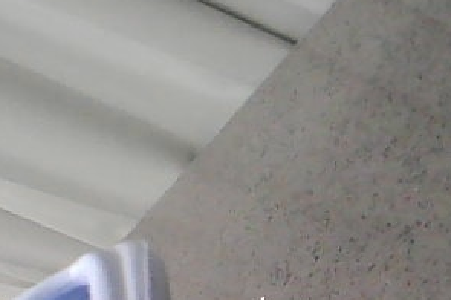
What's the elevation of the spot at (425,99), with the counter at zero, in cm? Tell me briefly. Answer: It's 0.0 centimetres up.
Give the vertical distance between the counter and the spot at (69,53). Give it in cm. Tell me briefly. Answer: Its height is 15.1 centimetres.
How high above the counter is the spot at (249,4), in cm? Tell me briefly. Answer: It's 4.8 centimetres up.
